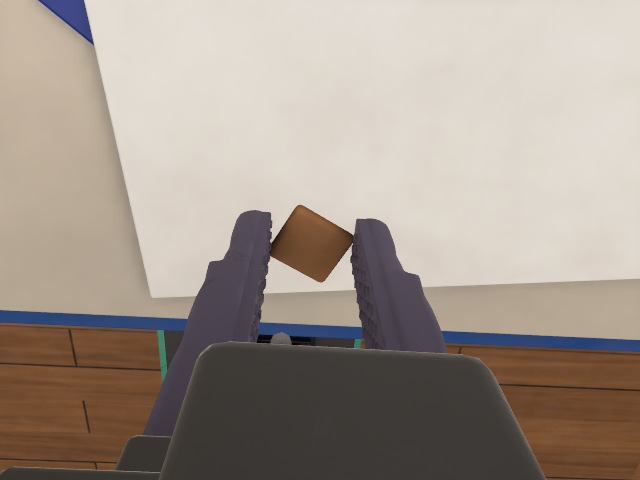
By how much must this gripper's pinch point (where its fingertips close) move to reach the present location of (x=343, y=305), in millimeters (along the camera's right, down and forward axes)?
(18, 43, 132)

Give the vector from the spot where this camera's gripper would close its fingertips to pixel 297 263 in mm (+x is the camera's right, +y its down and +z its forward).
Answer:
(-5, 10, 1)

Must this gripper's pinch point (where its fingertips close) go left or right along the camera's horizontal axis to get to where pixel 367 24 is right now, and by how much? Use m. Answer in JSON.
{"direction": "right", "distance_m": 0.025}

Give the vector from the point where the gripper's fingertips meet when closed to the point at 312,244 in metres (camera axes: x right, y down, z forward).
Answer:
(0.000, 0.003, -0.002)

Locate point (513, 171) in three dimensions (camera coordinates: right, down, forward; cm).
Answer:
(10.2, -3.6, 25.2)

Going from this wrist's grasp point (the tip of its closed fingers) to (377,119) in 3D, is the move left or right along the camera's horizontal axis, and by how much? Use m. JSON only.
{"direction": "right", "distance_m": 0.032}

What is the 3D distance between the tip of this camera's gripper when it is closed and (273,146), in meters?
0.091

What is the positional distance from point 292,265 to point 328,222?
0.067 ft

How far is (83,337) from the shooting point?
1.212 m

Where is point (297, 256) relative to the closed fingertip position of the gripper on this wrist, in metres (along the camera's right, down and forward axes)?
(-0.005, 0.007, 0.000)

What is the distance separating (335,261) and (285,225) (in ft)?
0.073

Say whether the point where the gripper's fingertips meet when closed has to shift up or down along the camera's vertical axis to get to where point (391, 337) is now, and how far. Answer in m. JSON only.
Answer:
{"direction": "down", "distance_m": 0.023}

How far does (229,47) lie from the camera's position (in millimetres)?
223

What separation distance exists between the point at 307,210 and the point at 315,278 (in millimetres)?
26

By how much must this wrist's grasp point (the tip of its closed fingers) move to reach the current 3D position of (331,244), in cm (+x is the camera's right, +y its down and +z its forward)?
(0.7, 0.3, -0.2)

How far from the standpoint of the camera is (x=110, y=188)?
0.870 feet

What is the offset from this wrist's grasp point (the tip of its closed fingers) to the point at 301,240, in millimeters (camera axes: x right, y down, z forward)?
(-4, 1, -3)

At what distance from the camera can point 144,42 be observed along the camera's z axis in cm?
22.2

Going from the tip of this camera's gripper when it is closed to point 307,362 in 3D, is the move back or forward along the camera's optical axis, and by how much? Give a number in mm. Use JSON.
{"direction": "back", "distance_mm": 121}

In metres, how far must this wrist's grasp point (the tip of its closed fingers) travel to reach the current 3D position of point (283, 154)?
0.090
